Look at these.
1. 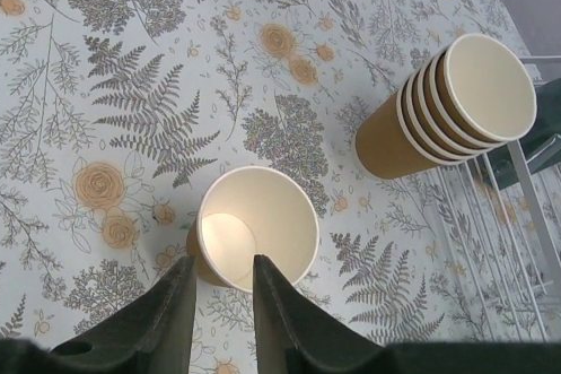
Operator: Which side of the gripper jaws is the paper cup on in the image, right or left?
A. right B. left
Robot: A
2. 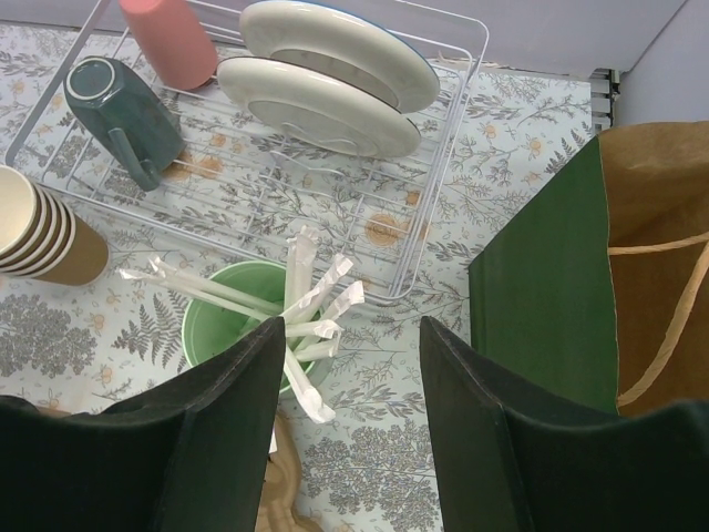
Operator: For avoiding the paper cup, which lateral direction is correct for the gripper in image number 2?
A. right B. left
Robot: A
